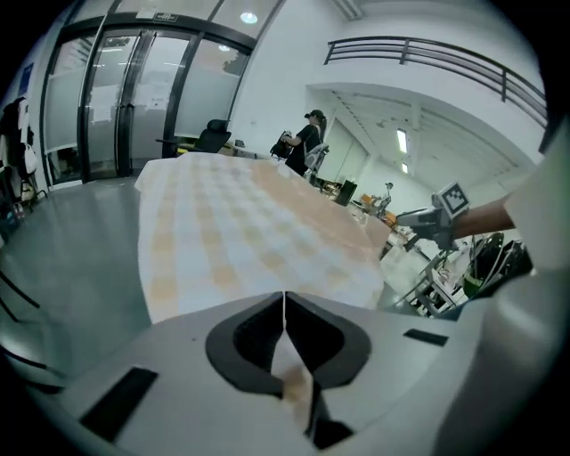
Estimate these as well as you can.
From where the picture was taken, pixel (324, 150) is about 5.2ft away.
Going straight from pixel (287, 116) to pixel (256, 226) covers 9.6ft.
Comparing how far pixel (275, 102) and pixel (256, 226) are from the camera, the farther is pixel (275, 102).
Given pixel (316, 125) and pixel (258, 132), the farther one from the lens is pixel (258, 132).
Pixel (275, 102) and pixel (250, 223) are 9.2ft apart.
